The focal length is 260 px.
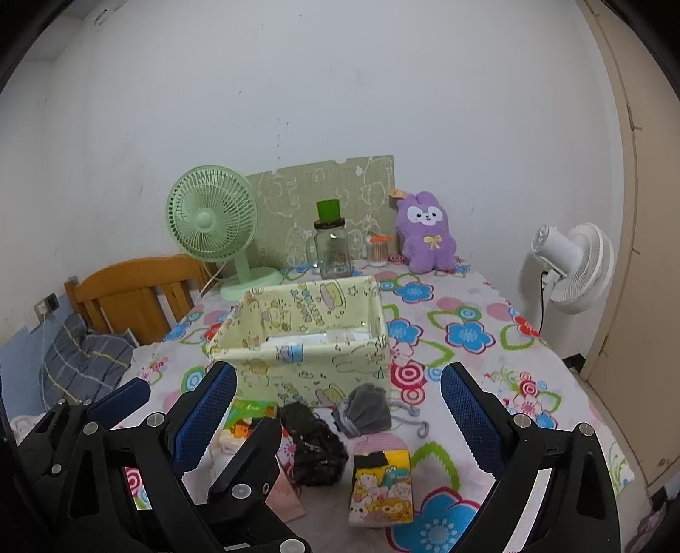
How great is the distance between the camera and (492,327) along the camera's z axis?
372mm

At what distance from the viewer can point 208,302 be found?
2.025 ft

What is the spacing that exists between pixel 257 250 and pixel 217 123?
0.407 metres

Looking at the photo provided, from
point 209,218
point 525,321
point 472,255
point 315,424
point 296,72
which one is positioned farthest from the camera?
point 472,255

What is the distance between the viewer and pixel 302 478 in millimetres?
194

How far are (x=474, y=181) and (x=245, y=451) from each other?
0.794m

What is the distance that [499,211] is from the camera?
66.6 cm

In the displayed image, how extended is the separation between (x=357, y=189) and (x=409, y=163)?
0.525ft

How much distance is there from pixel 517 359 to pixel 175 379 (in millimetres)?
526

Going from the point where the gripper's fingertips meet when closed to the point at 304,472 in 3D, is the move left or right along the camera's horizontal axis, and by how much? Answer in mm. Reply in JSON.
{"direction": "left", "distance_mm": 32}

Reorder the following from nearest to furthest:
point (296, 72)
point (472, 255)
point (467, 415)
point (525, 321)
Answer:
point (467, 415), point (525, 321), point (296, 72), point (472, 255)

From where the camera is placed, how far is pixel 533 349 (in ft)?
1.005

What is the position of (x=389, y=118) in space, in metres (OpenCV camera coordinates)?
(0.136, -0.456, 0.574)

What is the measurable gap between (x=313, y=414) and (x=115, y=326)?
1.114 meters

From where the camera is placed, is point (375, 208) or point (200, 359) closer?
point (200, 359)

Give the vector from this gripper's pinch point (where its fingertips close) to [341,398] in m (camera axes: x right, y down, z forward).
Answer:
(0.003, 0.084, 0.148)

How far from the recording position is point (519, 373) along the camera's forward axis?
274 mm

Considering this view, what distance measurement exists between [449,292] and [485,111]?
0.562m

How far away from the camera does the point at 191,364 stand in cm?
38.7

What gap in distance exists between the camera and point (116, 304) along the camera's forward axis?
31.41 inches

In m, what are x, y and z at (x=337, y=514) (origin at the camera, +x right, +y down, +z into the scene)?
(-0.001, 0.197, 0.170)

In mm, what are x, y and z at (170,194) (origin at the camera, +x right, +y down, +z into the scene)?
(-359, -208, 450)

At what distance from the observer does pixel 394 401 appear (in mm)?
286

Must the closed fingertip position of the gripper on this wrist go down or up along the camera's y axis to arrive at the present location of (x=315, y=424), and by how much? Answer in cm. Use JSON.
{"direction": "down", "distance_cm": 9.9}

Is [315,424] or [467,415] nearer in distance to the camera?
[467,415]

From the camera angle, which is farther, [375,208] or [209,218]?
[375,208]

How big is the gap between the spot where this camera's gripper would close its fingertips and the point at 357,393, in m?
0.133
